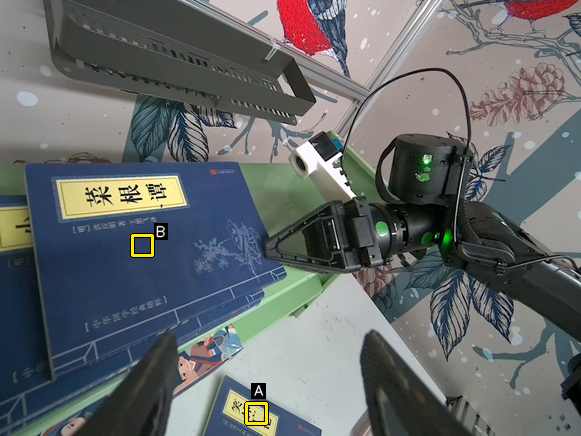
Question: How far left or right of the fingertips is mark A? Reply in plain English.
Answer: The left/right displacement of mark A relative to the tool tip is 1.7 cm to the left.

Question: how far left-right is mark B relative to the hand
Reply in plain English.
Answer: I need to move sideways to line up with mark B, and the move is 9.7 cm to the left.

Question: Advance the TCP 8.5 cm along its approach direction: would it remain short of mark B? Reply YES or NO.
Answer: YES.

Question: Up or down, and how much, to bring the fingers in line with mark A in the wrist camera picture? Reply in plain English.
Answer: The vertical component of mark A's offset from the gripper axis, in the wrist image, is 40.9 cm down.

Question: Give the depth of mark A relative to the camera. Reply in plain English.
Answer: Along the camera's viewing axis, mark A is 43.6 cm out.

